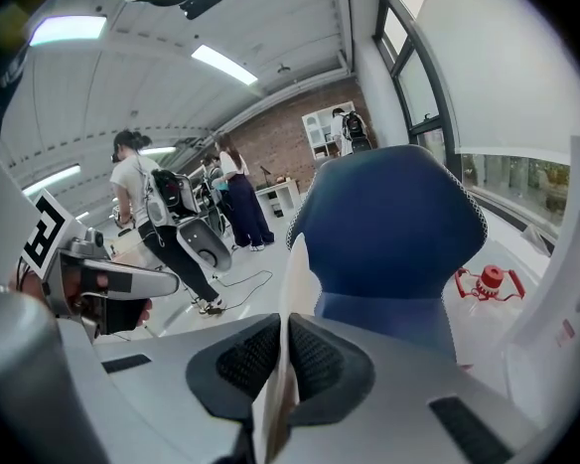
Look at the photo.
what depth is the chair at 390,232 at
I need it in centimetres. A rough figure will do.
30 cm
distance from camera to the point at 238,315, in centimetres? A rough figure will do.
109 cm
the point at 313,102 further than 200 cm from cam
Yes
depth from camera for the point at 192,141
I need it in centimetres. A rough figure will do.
358 cm
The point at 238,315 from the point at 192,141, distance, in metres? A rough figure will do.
4.82 m
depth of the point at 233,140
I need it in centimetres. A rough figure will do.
365 cm
